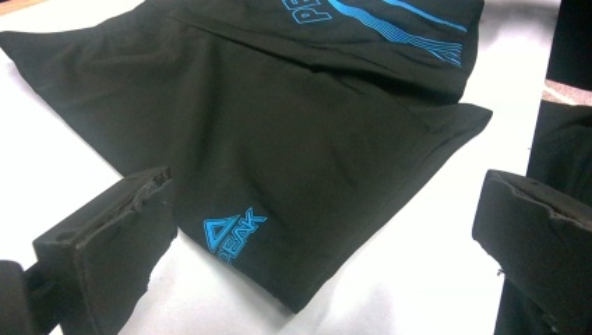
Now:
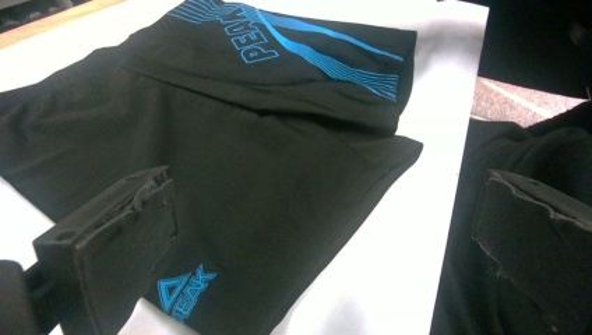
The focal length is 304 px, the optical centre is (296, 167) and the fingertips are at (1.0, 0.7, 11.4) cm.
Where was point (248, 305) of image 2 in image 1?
[301, 252]
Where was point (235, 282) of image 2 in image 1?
[287, 228]
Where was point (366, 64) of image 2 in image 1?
[426, 32]
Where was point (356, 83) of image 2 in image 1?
[417, 46]
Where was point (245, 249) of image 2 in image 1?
[296, 198]
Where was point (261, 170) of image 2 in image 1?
[314, 125]
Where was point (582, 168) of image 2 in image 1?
out of view
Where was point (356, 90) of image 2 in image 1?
[418, 53]
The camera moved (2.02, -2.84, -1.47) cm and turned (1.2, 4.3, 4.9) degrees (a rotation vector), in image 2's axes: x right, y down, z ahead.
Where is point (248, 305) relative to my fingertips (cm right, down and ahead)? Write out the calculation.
In image 1: (301, 252)
Lens distortion: small
Without the rotation = (301, 252) rotated by (-1.2, -4.3, -4.9) degrees = (286, 259)
Disparity in y = 259 - 305 = -46 px
Pixels from centre = 259 - 167 = 92 px
Depth = (focal length · move down - pixels from centre · move ahead) / disparity = (304 · (-2.84) - 92 · (-1.47)) / (-46) = (-863.36 - (-135.24)) / (-46) = -728.12 / (-46) = 15.8 cm
Right of the camera = (x - centre x) · depth / focal length = (248 - 296) · 15.8 / 304 = -2.5 cm
Down from the camera = (y - centre y) · depth / focal length = (305 - 167) · 15.8 / 304 = 7.2 cm
Offset = (right, down, depth) - fingertips = (-2.5, 7.2, 15.8) - (1.0, 0.7, 11.4) = (-3.5, 6.5, 4.4) cm
If I closed now, would that point be between the fingertips? no
